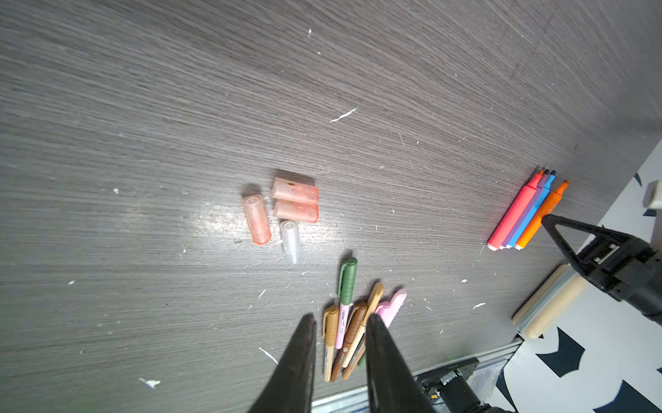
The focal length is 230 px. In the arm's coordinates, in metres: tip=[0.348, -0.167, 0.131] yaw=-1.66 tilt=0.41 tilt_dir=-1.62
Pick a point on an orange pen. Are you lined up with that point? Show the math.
Orange pen: at (555, 197)
Where the gripper would land: (282, 207)
Gap right in the picture ≈ 0.405 m
Gap up in the picture ≈ -0.066 m (as if seen from straight overhead; perspective puts the point's pixel above the landing spot)
Picture right, in the arm's axes = (cos(yaw), sin(yaw)) = (cos(-1.66), sin(-1.66)) = (-0.089, -0.996)
Picture up, in the arm's axes = (-sin(yaw), cos(yaw)) = (0.996, -0.089)
Move = gap right · picture right + gap up · picture up = 0.405 · (-0.089, -0.996) + (-0.066) · (0.996, -0.089) = (-0.102, -0.398) m
New position = tip + move = (0.348, -0.167) + (-0.102, -0.398) = (0.246, -0.565) m
Distance to move = √((-0.102)² + (-0.398)²) = 0.411 m
Lined up (within 0.02 m)? 0.411 ≥ 0.02, so no
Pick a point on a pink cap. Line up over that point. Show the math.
Pink cap: at (251, 202)
Where the gripper would land: (282, 207)
Gap right in the picture ≈ -0.023 m
Gap up in the picture ≈ 0.006 m
Picture right, in the arm's axes = (cos(yaw), sin(yaw)) = (cos(-1.66), sin(-1.66)) = (-0.089, -0.996)
Picture up, in the arm's axes = (-sin(yaw), cos(yaw)) = (0.996, -0.089)
Move = gap right · picture right + gap up · picture up = -0.023 · (-0.089, -0.996) + 0.006 · (0.996, -0.089) = (0.008, 0.022) m
New position = tip + move = (0.348, -0.167) + (0.008, 0.022) = (0.356, -0.145) m
Distance to move = √(0.008² + 0.022²) = 0.023 m
Lined up already (within 0.02 m)? 0.023 ≥ 0.02, so no
